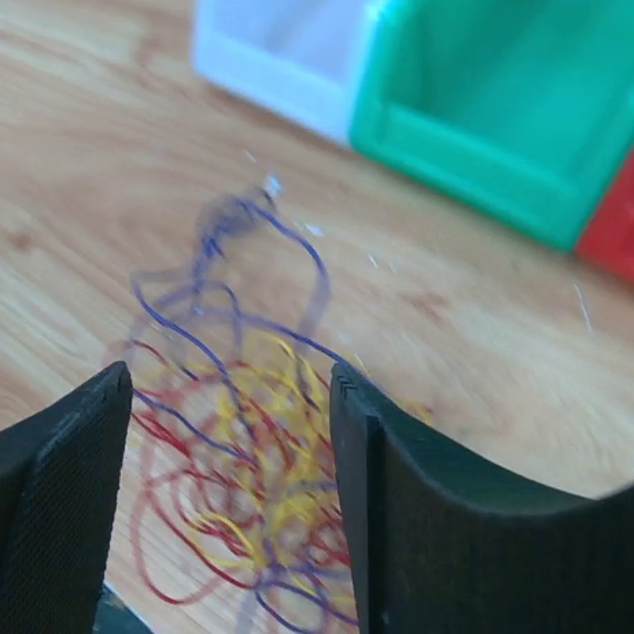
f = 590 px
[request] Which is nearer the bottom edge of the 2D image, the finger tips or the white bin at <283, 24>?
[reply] The finger tips are closer to the bottom edge than the white bin at <283, 24>.
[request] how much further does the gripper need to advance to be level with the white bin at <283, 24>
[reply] Roughly 31.2 cm.
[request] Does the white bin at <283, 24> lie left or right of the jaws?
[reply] I'd say right.
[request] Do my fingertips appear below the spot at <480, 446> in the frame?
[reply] No.
